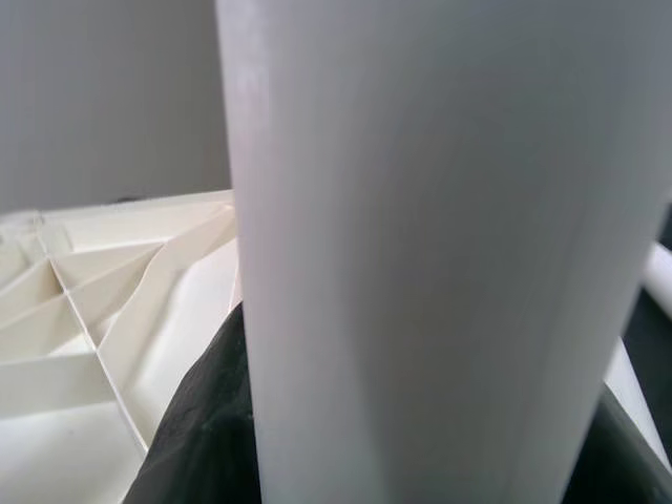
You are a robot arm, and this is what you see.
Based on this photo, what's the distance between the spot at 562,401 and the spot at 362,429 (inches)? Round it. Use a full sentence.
Between the spot at 562,401 and the spot at 362,429, the distance is 1 in.
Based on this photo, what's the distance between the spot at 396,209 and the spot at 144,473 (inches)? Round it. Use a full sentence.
Between the spot at 396,209 and the spot at 144,473, the distance is 2 in.
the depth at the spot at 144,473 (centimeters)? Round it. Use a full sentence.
Along the camera's viewing axis, the spot at 144,473 is 5 cm out.
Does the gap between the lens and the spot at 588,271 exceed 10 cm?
No
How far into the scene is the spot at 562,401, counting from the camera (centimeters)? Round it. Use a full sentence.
The distance between the lens and the spot at 562,401 is 6 cm.
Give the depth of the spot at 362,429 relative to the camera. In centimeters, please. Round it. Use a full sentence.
From where the picture was taken, the spot at 362,429 is about 6 cm away.
